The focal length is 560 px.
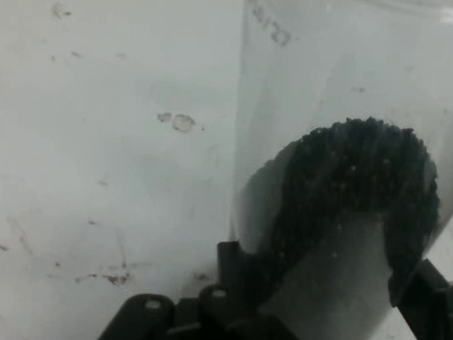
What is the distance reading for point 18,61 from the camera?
327mm

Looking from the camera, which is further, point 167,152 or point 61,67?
point 61,67

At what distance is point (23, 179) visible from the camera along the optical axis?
0.891 feet

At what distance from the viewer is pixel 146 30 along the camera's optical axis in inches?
13.79

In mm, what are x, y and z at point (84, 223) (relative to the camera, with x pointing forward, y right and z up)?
(256, -65, -25)

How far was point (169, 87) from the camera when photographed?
31.7 cm

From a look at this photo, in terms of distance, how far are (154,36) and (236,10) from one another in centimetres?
6.0

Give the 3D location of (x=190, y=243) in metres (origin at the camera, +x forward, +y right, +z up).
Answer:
(0.251, -0.016, -0.033)

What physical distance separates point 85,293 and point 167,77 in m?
0.140

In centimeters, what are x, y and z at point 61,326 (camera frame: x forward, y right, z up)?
(22.4, -6.6, -6.3)

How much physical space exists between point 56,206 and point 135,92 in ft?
0.280

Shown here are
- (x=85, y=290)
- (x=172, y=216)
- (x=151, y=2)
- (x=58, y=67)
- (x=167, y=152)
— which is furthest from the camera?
(x=151, y=2)

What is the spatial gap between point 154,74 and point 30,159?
0.287 ft

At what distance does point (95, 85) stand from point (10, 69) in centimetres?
5.1

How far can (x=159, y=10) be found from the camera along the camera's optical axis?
364 millimetres

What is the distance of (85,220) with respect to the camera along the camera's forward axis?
0.843 feet

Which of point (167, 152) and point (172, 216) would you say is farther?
point (167, 152)

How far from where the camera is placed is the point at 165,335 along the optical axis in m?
0.128

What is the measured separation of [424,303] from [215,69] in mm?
210

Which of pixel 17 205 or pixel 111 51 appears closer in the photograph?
pixel 17 205

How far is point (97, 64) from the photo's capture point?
32.8 cm

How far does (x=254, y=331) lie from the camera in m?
0.111

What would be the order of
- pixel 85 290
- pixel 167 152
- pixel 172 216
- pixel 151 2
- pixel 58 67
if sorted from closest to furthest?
pixel 85 290
pixel 172 216
pixel 167 152
pixel 58 67
pixel 151 2
